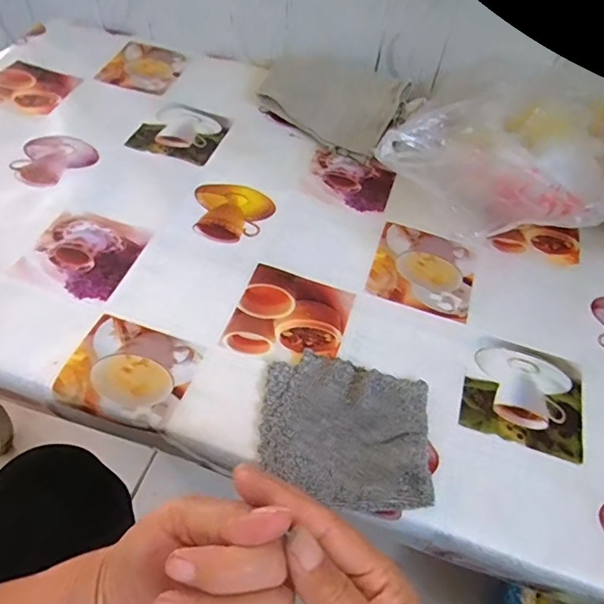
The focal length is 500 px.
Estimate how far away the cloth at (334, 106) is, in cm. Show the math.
Edge pixels: (264, 77), (391, 123)
True size ≈ 16.4 cm
Apparent size = √((391 − 264)² + (123 − 77)²) = 135 px
Distance from the camera = focal length × true size ÷ apparent size = 500 × 16.4 ÷ 135 = 60.7 cm
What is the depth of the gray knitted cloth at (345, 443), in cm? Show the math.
Edge pixels: (257, 432), (428, 432)
True size ≈ 13.1 cm
Apparent size = 428 − 257 = 171 px
Distance from the camera = focal length × true size ÷ apparent size = 500 × 13.1 ÷ 171 = 38.3 cm
